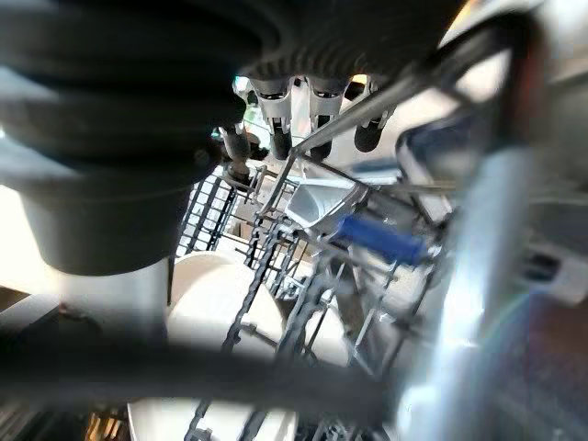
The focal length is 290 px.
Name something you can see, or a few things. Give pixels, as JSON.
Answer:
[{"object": "blue clip", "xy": [382, 240]}]

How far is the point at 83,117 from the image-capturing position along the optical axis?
4.7cm

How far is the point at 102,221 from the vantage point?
6.2 cm

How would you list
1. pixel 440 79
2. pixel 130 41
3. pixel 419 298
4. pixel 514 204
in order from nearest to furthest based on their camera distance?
pixel 130 41
pixel 514 204
pixel 440 79
pixel 419 298

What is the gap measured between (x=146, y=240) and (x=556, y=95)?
0.443 feet

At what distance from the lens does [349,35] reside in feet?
0.233

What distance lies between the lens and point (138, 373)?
70 mm

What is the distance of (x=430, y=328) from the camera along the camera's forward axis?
0.072 m

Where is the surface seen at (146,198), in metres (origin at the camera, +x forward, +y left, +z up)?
(0.061, 0.028, 0.007)

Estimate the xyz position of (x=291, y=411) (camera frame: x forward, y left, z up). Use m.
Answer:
(0.070, -0.003, -0.042)

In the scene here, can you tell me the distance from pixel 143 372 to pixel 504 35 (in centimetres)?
12.7

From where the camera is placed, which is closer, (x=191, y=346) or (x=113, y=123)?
(x=113, y=123)

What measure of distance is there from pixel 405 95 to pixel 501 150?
0.054 meters

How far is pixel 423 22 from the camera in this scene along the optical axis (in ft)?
0.241

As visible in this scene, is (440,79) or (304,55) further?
(440,79)

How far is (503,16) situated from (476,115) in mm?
49

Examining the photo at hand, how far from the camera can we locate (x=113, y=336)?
0.265 ft

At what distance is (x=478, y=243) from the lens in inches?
2.54
